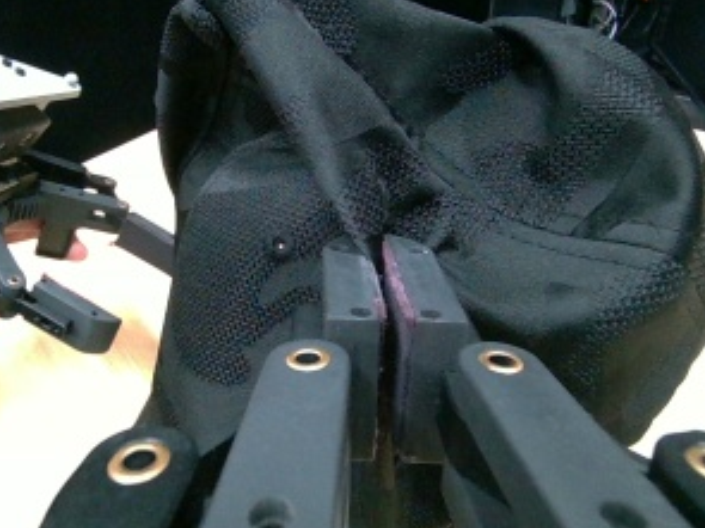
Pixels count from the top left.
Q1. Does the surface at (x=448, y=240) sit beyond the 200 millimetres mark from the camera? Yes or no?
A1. no

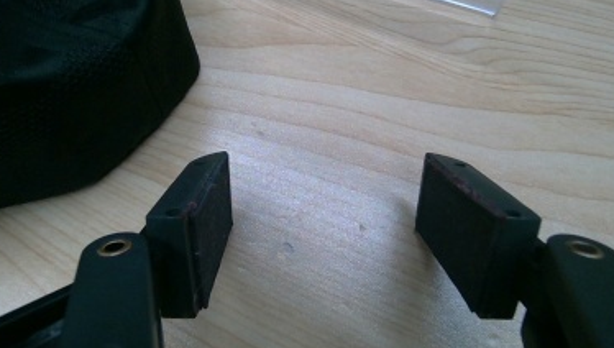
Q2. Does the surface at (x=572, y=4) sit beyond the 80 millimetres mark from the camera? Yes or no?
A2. yes

